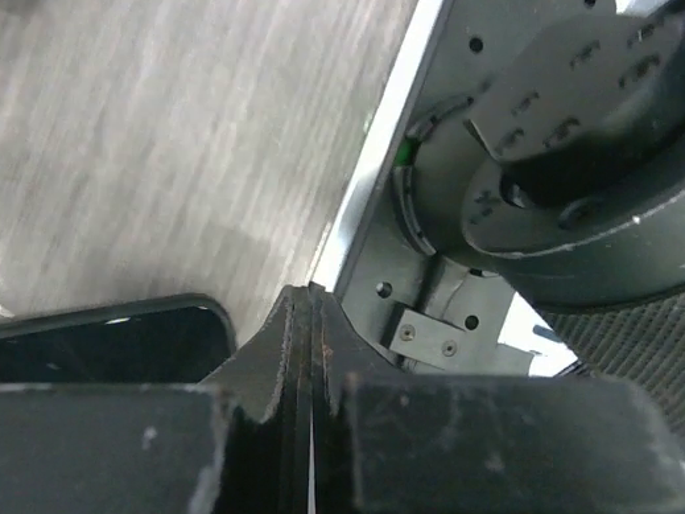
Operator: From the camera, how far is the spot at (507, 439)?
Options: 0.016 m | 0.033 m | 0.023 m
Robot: 0.033 m
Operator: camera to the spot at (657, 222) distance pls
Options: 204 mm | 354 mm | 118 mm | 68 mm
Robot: 68 mm
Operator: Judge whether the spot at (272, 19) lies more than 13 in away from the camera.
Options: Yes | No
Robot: No
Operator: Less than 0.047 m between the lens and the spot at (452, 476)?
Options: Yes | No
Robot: Yes
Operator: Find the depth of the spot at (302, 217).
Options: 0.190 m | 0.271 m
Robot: 0.190 m
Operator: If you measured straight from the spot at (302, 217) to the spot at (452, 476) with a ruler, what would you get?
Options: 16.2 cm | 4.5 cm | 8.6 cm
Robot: 16.2 cm
